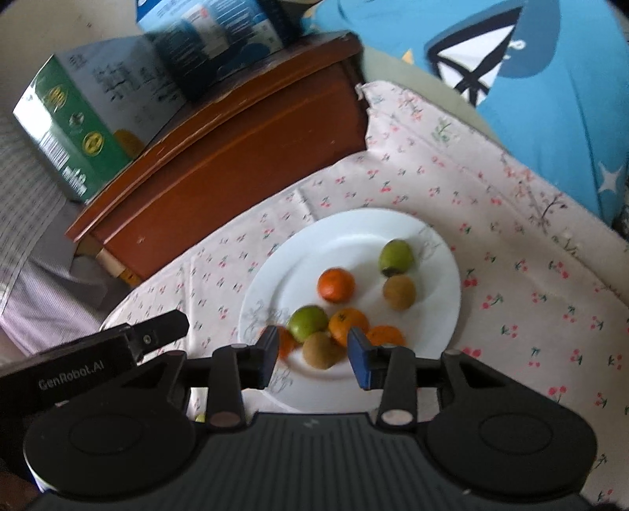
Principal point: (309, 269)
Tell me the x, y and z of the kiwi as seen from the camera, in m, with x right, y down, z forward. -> (0.009, 0.064, 0.212)
